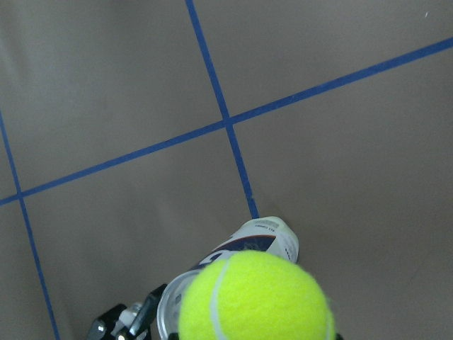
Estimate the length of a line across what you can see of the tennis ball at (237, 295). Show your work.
True span: about 6.1 cm
Opposite edges: (185, 295), (323, 295)
Span in the image = 323 - 185 = 138 px
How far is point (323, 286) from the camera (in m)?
0.40
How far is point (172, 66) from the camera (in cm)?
45.0
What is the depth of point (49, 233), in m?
0.55
